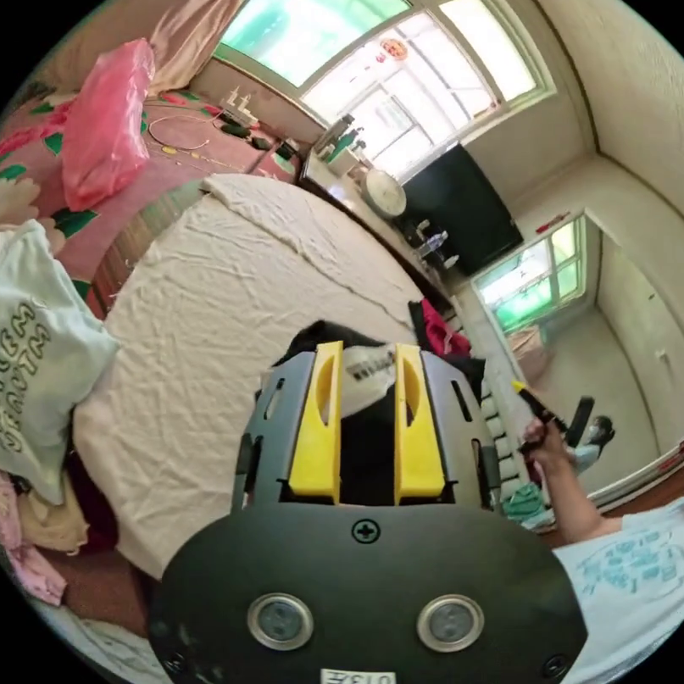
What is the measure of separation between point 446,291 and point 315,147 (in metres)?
1.240

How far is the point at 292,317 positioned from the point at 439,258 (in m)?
1.370

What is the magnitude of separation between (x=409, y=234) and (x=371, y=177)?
433 mm

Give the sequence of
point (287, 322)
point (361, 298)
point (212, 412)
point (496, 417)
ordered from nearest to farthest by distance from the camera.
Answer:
point (212, 412)
point (287, 322)
point (361, 298)
point (496, 417)

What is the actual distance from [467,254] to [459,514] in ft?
5.850

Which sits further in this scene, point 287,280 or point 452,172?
point 452,172

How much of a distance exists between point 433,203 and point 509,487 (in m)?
1.721

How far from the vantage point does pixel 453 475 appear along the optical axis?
2.33 inches

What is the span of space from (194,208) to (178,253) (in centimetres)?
13.3

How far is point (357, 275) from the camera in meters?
0.700

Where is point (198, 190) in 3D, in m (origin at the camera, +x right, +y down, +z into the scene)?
(-0.311, -0.316, 0.397)

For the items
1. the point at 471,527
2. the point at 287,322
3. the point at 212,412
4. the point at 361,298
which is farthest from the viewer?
the point at 361,298

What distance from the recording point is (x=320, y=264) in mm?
582

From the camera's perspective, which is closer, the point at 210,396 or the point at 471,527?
the point at 471,527

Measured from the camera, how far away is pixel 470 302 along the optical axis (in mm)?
1511

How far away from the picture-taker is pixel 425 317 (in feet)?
2.561

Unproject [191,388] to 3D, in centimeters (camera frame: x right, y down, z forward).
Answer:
(-18.0, 5.4, 25.2)

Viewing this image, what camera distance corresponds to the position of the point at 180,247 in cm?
31.9

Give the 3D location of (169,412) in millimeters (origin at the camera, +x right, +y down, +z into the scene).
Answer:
(-194, 75, 221)

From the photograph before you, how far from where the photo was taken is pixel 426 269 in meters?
1.370

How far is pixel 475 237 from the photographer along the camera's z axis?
4.496 ft

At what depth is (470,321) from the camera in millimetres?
1465

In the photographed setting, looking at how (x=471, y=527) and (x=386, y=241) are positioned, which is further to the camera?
(x=386, y=241)
